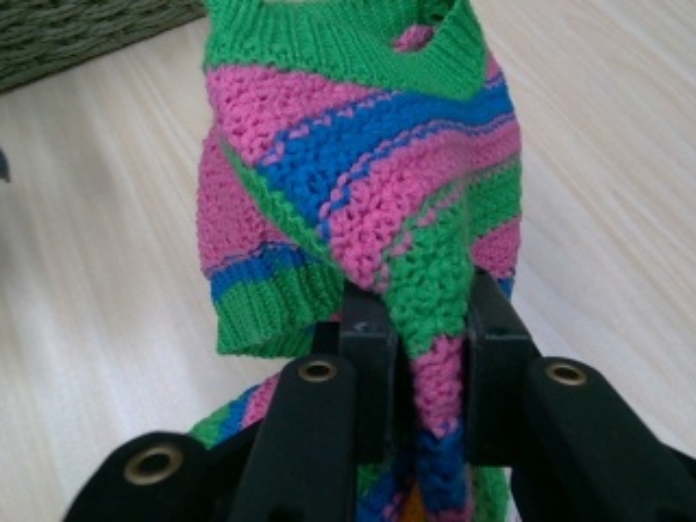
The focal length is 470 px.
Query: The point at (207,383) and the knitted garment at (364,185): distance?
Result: About 0.180 meters.
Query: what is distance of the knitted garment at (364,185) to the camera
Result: About 0.085 meters.
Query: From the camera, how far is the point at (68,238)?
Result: About 0.269 meters.
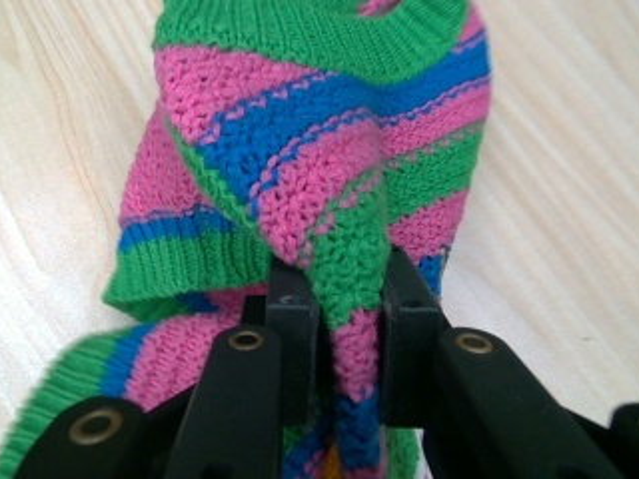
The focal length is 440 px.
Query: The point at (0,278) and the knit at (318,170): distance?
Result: About 0.132 meters.
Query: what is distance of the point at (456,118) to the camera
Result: About 0.142 meters.
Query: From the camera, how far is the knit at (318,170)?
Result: About 0.087 meters.
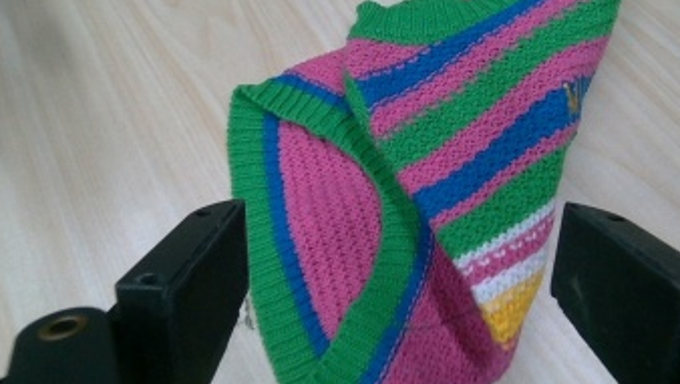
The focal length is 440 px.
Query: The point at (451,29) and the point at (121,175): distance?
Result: About 0.171 meters.
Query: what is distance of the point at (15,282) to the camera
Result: About 0.203 meters.
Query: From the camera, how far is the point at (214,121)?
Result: About 0.219 meters.
